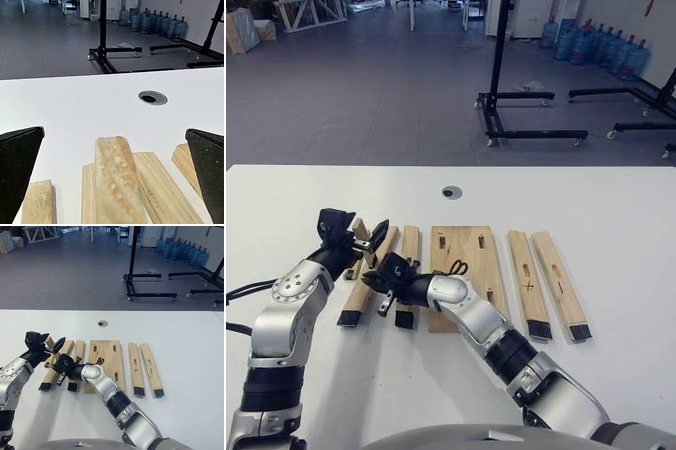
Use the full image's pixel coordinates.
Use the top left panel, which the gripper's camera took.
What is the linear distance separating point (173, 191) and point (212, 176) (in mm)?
122

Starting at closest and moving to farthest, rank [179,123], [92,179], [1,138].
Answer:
1. [1,138]
2. [92,179]
3. [179,123]

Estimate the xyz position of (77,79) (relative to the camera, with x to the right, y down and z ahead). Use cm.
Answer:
(-7.8, -7.5, 43.1)

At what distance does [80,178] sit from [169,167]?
110 millimetres

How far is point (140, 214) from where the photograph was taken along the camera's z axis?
0.073 metres

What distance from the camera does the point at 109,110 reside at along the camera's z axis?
0.330 m

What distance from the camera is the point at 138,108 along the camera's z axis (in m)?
0.343

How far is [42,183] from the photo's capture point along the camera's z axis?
191mm

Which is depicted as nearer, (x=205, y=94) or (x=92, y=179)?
(x=92, y=179)

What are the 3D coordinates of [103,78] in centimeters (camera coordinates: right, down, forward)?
(-2.1, -7.8, 44.1)

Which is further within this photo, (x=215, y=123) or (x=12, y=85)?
(x=12, y=85)

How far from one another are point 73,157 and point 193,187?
0.482 ft

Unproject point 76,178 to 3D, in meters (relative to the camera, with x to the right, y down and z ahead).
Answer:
(-0.040, 0.076, 0.211)

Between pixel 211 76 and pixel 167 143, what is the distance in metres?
0.324

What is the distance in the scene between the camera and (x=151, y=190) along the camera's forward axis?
179 mm

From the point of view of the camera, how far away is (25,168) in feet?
0.262

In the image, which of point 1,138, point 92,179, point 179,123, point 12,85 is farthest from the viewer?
point 12,85

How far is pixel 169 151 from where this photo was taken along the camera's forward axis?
0.255 metres

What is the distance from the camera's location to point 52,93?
370 millimetres

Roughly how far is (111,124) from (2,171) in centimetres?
23.7

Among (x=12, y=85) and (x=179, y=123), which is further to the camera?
(x=12, y=85)

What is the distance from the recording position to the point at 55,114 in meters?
0.312

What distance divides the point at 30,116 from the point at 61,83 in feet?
0.406
